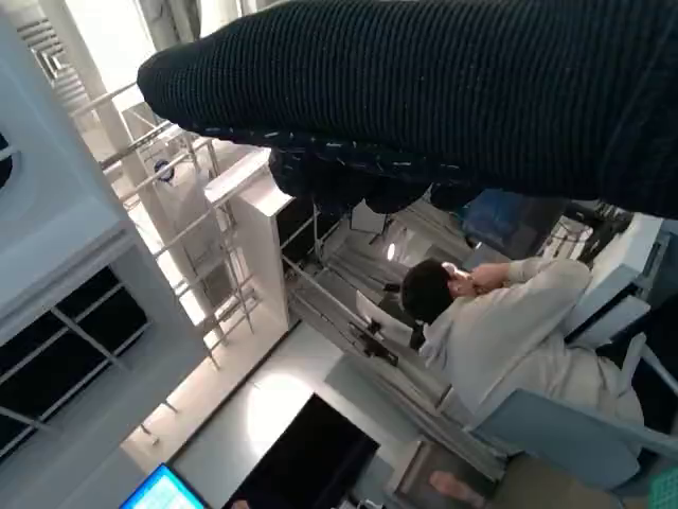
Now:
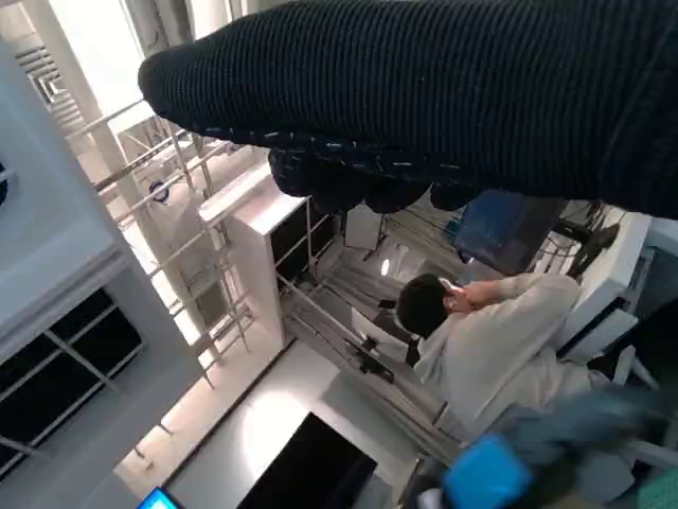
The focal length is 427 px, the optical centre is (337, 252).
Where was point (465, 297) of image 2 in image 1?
[471, 281]
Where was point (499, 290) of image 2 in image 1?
[507, 273]
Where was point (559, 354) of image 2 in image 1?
[568, 340]
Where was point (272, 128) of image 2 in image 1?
on the gripper
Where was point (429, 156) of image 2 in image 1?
on the gripper
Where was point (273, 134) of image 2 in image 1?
on the gripper
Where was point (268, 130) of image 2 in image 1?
on the gripper
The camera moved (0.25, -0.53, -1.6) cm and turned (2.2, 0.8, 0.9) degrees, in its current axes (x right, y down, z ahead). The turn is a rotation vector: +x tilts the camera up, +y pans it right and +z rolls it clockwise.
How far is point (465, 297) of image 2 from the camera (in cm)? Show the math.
Match in image 1: (471, 281)
Lens distortion: small
Corrected for the turn = (471, 281) rotated by (-2.2, -0.8, -0.9) degrees = (465, 295)
Parallax in y = 295 - 297 = -2 px, too small to triangulate
Depth by eye ~ 137.5 cm
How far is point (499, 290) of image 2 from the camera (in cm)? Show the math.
Match in image 1: (507, 273)
Lens distortion: small
Corrected for the turn = (507, 273) rotated by (-2.2, -0.8, -0.9) degrees = (501, 287)
Parallax in y = 287 - 290 = -3 px, too small to triangulate
Depth by eye ~ 134.8 cm
